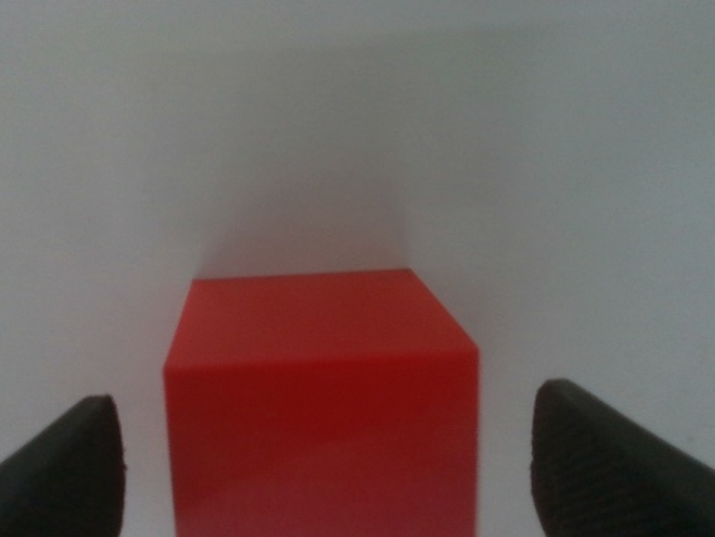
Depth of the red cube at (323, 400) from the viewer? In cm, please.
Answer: Estimated at 10.4 cm.
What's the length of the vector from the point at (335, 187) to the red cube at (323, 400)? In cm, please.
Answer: About 6.2 cm, straight-line.
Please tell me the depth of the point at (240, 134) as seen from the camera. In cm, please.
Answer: Its depth is about 14.8 cm.
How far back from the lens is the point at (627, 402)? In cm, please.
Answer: 17.4 cm.
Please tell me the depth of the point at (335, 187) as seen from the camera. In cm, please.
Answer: Its depth is about 15.3 cm.
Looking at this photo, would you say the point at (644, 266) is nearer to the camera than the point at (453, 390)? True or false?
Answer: False.
